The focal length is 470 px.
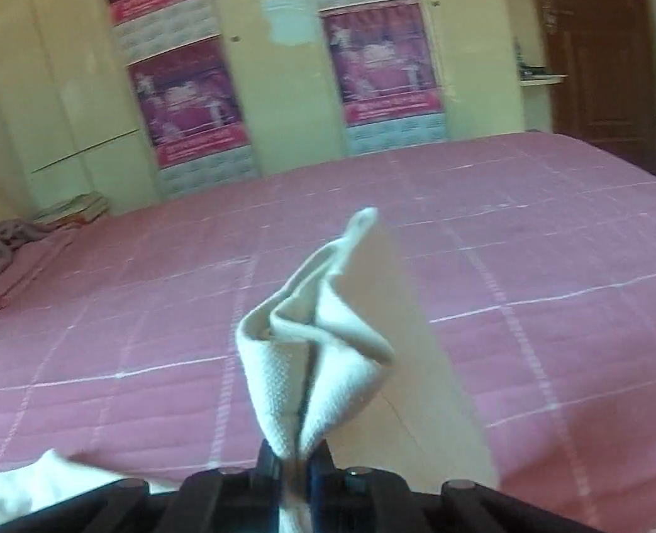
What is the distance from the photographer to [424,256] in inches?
24.53

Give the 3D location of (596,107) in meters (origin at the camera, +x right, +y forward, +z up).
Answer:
(1.504, 2.221, 0.951)

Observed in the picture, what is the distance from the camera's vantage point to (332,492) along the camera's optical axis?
0.09 metres

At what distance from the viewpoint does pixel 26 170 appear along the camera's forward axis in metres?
1.78

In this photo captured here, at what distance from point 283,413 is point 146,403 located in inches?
16.37

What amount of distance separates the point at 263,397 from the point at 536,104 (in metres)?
2.49

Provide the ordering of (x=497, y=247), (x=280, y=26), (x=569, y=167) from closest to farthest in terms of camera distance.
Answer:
(x=497, y=247) → (x=569, y=167) → (x=280, y=26)

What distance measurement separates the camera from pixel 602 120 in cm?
225.1

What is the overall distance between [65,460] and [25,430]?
0.483 ft

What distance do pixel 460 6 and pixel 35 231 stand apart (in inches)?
68.21

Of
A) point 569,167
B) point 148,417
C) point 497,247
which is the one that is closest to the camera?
point 148,417

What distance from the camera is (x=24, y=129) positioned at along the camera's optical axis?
1.69 meters

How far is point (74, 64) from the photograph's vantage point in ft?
5.24

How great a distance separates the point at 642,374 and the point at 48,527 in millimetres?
461

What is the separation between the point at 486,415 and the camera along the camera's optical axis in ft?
1.22

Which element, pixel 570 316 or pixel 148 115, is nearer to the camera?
pixel 570 316

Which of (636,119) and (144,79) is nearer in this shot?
(144,79)

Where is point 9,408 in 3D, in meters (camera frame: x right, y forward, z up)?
(-0.437, 0.512, -0.180)

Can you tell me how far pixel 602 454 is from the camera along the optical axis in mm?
301

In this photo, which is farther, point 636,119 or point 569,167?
point 636,119

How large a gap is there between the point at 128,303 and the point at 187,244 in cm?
26.4

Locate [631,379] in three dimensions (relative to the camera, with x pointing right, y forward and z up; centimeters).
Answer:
(28.5, 36.1, -9.2)

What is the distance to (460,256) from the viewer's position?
23.80 inches
